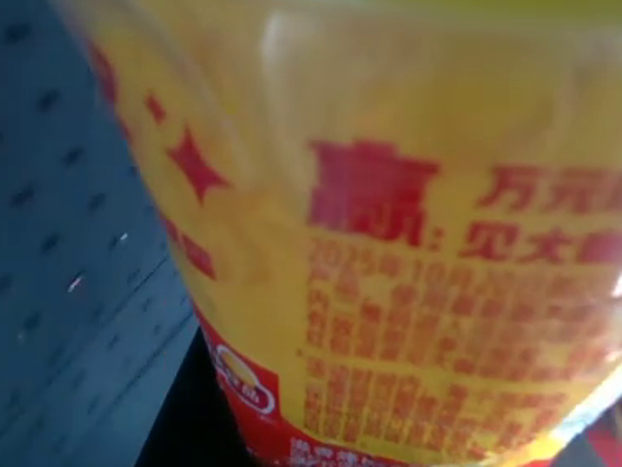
Seen from the camera, pixel column 101, row 231 lies at a depth of 230 mm.
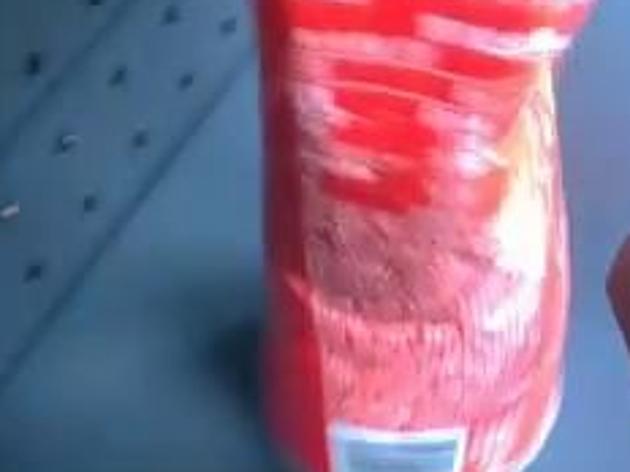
Seen from the camera, pixel column 224, row 280 lies at a depth of 250 mm.
